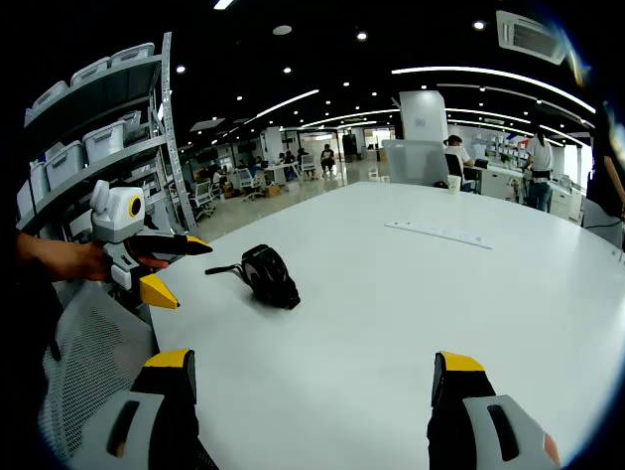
Between the spot at pixel (450, 121) and the spot at pixel (214, 242), the greater distance from the camera belongs to the spot at pixel (450, 121).
Weighing the spot at pixel (266, 275) against the spot at pixel (284, 104) for camera distance, the nearer is the spot at pixel (266, 275).
Of the spot at pixel (256, 406) and the spot at pixel (204, 181), the camera is closer to the spot at pixel (256, 406).
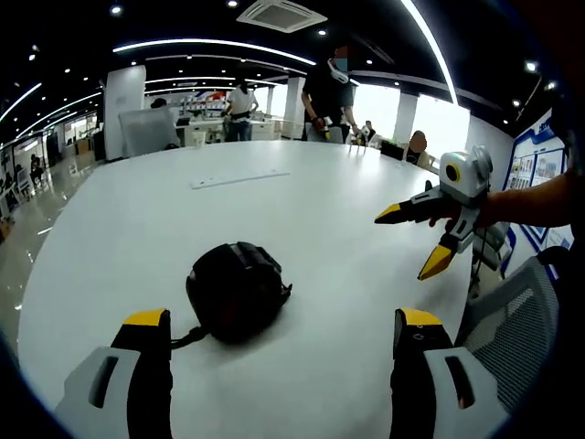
Between the spot at pixel (282, 72) and the spot at pixel (281, 227), the greater distance from the camera belongs to the spot at pixel (282, 72).
Weighing the spot at pixel (133, 295) against the spot at pixel (377, 141) for camera distance, the nearer is the spot at pixel (133, 295).
Of the spot at pixel (297, 348) and the spot at pixel (236, 385), the camera is closer to the spot at pixel (236, 385).
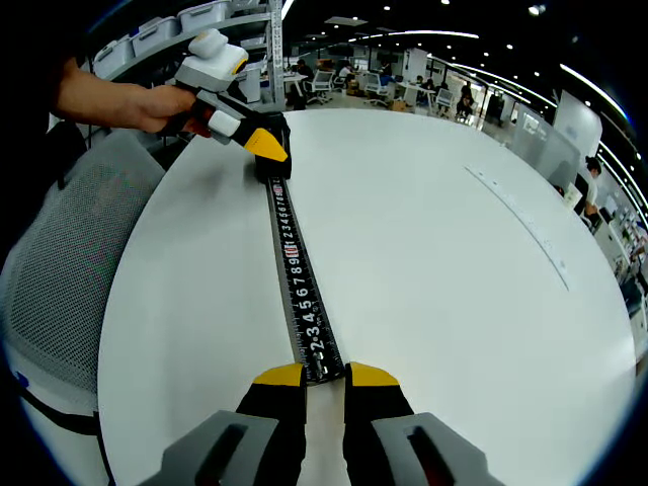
Between the spot at pixel (412, 109) and the spot at pixel (265, 368), the greater distance from the camera belongs to the spot at pixel (412, 109).
Weighing the spot at pixel (288, 145) against the spot at pixel (429, 174) for camera distance, the nearer is the spot at pixel (288, 145).
Of the spot at pixel (486, 127) and the spot at pixel (339, 405), the camera is closer to the spot at pixel (339, 405).
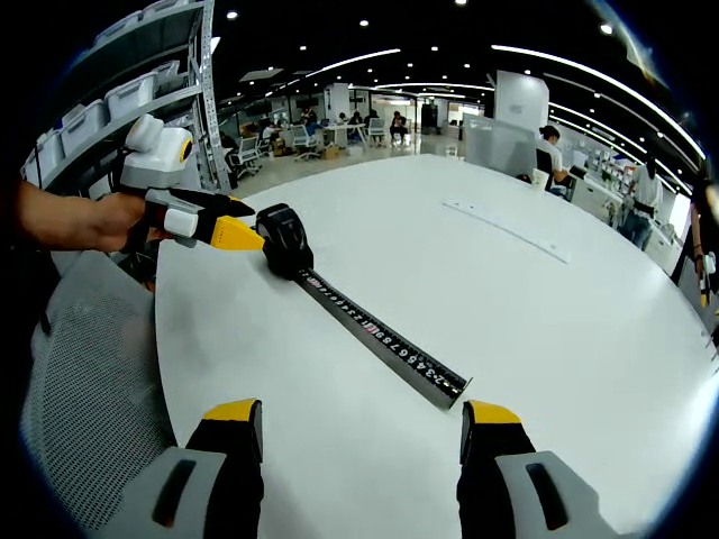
Between the spot at pixel (324, 285) and the spot at pixel (493, 206), the greater distance from the camera belongs to the spot at pixel (493, 206).
Weighing the spot at pixel (290, 127) against the spot at pixel (365, 237) for camera distance, the nearer is the spot at pixel (365, 237).
